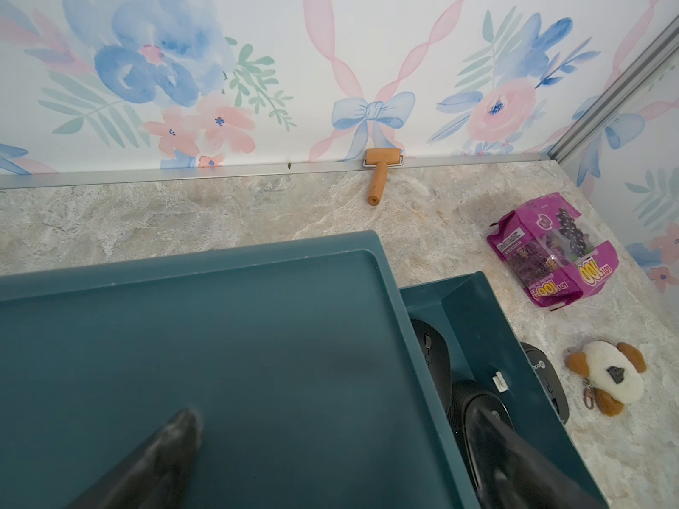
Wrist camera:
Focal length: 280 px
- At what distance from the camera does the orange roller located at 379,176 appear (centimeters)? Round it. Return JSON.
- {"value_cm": 47}
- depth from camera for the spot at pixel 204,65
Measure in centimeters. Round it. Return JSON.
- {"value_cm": 35}
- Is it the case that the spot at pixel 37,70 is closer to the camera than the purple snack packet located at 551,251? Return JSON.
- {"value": true}
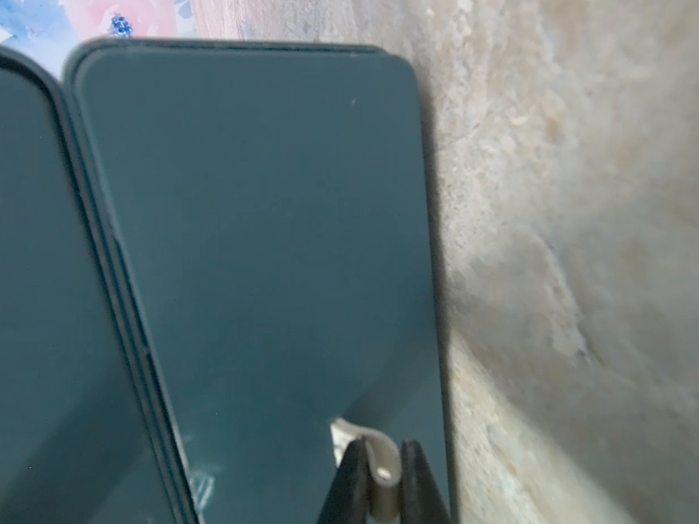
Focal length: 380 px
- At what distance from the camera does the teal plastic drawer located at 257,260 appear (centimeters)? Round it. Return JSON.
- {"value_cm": 9}
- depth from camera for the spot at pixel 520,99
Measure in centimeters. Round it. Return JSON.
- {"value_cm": 7}
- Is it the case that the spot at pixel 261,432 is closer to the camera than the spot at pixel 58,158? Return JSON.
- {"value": false}
